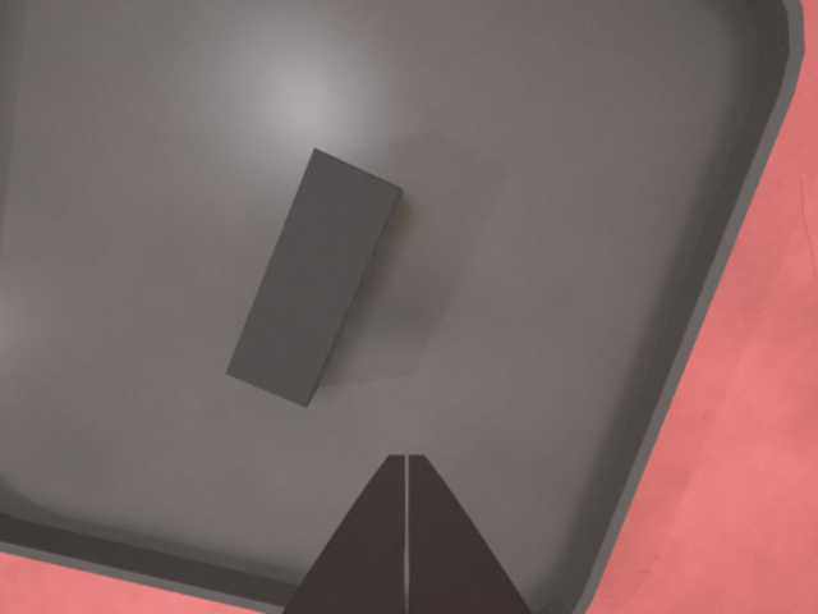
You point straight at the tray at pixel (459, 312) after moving 22 mm to the right and 25 mm up.
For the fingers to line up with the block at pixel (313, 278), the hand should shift 33 mm to the left.
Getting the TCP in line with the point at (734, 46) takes 122 mm to the right and 126 mm up.
